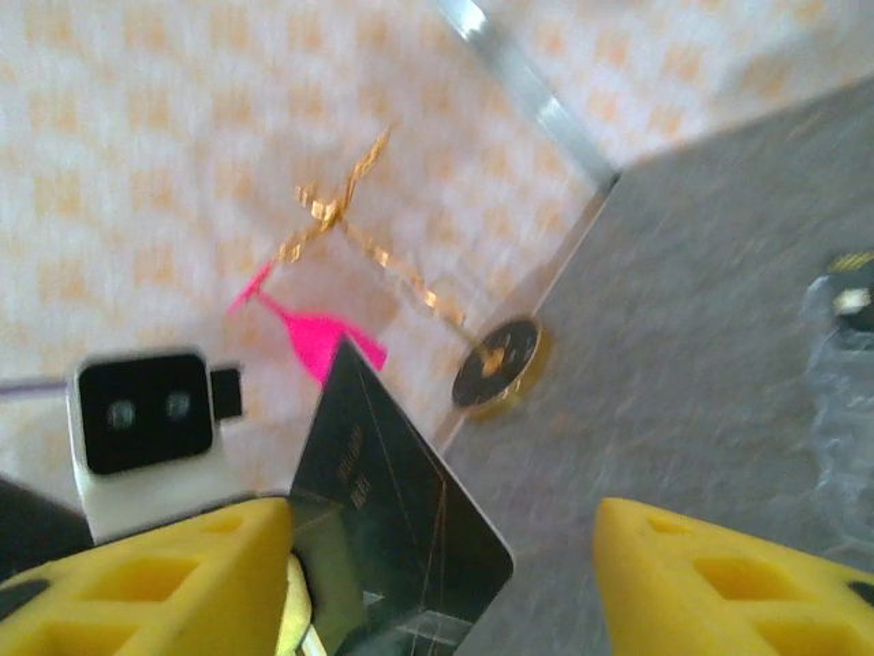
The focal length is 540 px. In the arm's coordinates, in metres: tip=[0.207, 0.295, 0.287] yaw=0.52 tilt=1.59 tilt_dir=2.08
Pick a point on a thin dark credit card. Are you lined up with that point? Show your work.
Thin dark credit card: at (388, 506)
Going straight down, the gripper lands at: (444, 524)
Gap right in the picture ≈ -0.007 m
Gap up in the picture ≈ 0.004 m
Picture right, in the arm's axes = (cos(yaw), sin(yaw)) = (cos(0.52), sin(0.52)) = (0.868, 0.497)
Picture up, in the arm's axes = (-sin(yaw), cos(yaw)) = (-0.497, 0.868)
Move = gap right * picture right + gap up * picture up = -0.007 * (0.868, 0.497) + 0.004 * (-0.497, 0.868) = (-0.008, 0.000) m
New position = tip + move = (0.207, 0.295) + (-0.008, 0.000) = (0.199, 0.295) m
Distance to move = sqrt((-0.008)^2 + 0.000^2) = 0.008 m
Lined up (within 0.02 m)? 0.008 < 0.02, so yes
